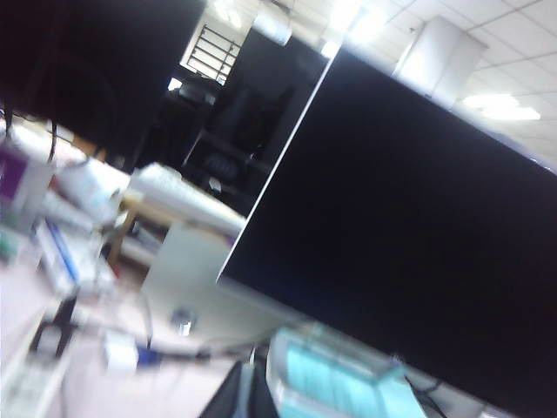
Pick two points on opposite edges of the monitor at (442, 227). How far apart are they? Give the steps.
Actual span ≈ 30.4 cm
Opposite edges: (385, 353), (486, 133)
Span in the image = √((486 - 385)² + (353 - 133)²) = 242 px
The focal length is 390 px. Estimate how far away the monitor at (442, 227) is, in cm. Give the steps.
Depth = focal length × actual span / span in the image = 390 × 30.4 / 242 = 49.0 cm
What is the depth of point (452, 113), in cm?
44.7
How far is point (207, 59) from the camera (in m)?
4.684
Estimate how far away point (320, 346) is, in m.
0.635
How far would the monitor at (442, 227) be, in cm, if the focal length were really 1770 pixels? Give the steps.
Depth = focal length × actual span / span in the image = 1770 × 30.4 / 242 = 222.3 cm
